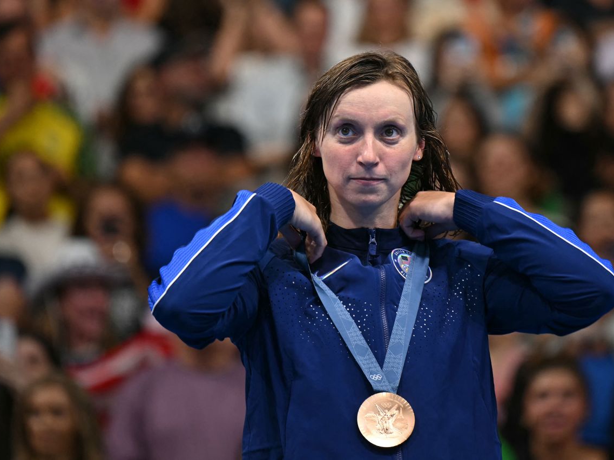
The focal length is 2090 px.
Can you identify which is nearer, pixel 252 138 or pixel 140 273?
pixel 140 273

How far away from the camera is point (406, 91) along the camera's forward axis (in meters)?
5.71

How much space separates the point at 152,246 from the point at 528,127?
309 cm

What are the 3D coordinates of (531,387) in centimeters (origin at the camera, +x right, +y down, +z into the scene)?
(119, 83, 1101)

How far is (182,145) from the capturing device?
15252 millimetres

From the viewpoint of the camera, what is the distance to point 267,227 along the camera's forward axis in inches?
215

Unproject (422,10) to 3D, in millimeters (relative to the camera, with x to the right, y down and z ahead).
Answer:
(969, -1843, 17482)

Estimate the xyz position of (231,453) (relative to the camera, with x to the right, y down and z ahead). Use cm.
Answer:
(-40, 118, 1103)

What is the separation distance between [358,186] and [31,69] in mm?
10149

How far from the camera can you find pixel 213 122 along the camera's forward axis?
51.7ft

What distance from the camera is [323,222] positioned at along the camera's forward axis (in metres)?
5.97

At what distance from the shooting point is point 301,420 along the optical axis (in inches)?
205

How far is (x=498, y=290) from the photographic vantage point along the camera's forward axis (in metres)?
5.63

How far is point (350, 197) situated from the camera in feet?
18.6

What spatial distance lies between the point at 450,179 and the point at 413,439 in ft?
3.94

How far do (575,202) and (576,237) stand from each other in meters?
9.35

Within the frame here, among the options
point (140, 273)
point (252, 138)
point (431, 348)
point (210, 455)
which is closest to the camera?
point (431, 348)

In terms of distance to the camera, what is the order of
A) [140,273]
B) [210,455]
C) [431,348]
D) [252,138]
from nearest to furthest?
[431,348]
[210,455]
[140,273]
[252,138]

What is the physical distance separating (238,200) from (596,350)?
21.7 ft

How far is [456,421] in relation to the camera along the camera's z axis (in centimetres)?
523

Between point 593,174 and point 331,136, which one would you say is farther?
point 593,174

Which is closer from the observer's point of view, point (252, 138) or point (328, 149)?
point (328, 149)

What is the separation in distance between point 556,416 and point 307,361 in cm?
564
